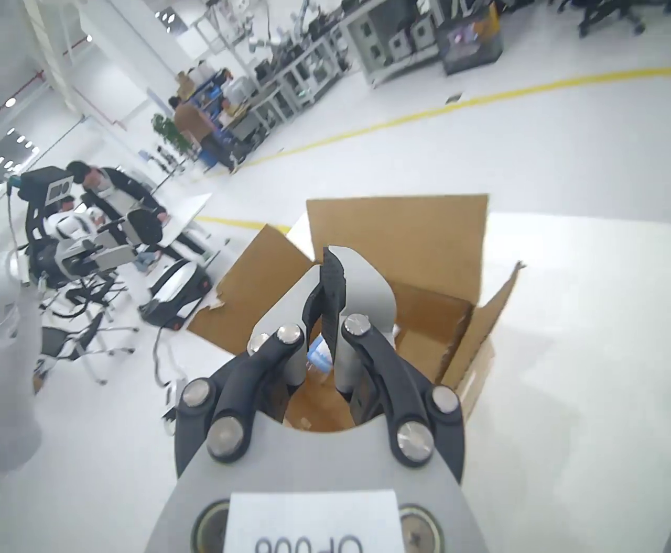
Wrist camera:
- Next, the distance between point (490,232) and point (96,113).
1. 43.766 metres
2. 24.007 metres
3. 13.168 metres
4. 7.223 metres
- 4
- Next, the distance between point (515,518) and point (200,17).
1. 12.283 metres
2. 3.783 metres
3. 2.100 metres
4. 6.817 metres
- 4
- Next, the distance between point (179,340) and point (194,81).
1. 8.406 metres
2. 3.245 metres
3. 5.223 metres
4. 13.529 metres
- 3
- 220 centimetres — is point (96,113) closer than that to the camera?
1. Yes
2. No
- 2
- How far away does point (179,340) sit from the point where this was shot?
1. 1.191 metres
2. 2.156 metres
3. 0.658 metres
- 2
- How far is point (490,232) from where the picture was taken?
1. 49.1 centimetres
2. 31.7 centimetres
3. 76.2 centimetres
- 1
